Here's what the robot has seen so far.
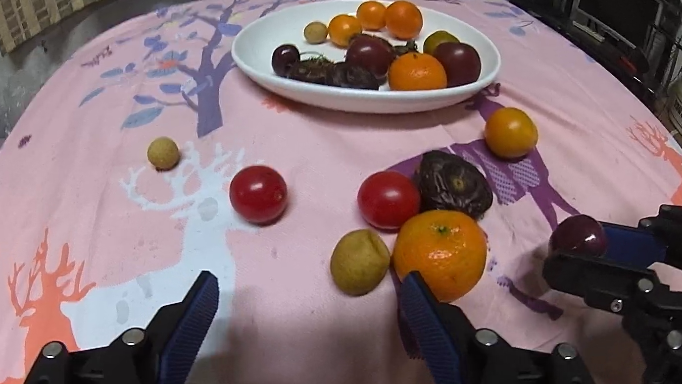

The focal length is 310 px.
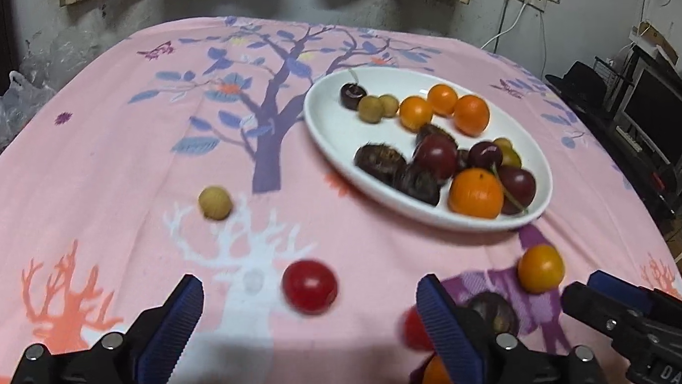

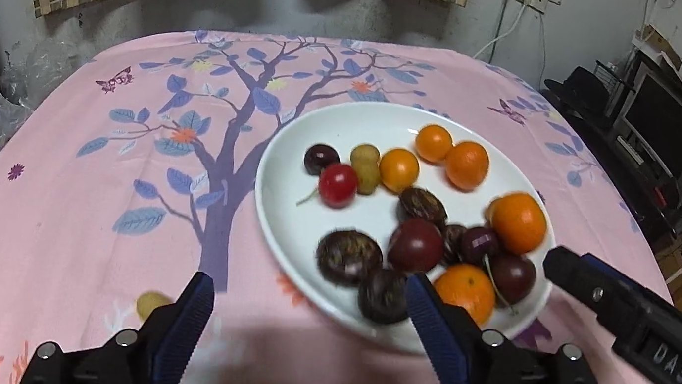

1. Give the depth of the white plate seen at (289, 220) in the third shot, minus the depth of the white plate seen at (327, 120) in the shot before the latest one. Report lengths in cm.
-6.6cm.
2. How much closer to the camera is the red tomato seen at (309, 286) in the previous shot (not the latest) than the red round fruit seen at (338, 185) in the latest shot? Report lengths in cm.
6.7cm.
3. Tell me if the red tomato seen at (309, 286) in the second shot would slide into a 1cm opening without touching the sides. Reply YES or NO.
NO.
